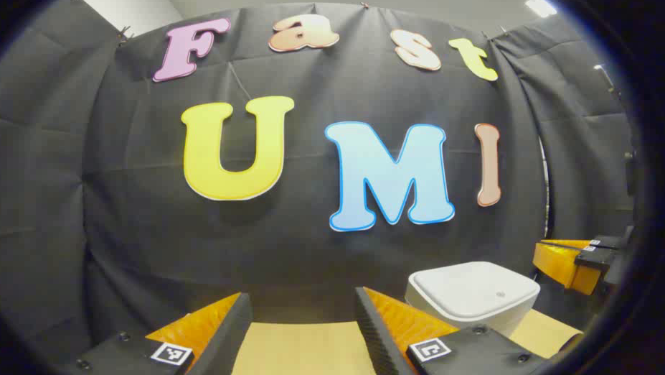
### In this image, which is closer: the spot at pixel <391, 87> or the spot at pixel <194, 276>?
The spot at pixel <194, 276>

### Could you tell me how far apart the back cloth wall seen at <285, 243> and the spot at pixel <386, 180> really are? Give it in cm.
32.3 cm

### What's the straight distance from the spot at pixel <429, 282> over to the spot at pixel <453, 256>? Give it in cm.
33.9 cm

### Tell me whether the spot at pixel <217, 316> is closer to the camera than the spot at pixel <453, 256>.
Yes

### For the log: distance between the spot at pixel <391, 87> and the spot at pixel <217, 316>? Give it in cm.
75.5 cm

